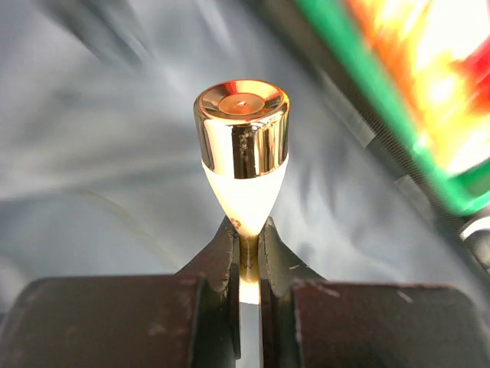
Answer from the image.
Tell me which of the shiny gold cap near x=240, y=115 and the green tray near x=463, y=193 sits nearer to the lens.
The shiny gold cap is nearer the lens.
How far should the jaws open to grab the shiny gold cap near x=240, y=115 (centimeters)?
My estimate is 2.9 centimeters.
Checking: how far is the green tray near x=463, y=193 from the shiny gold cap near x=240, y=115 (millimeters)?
Looks like 250 millimeters.
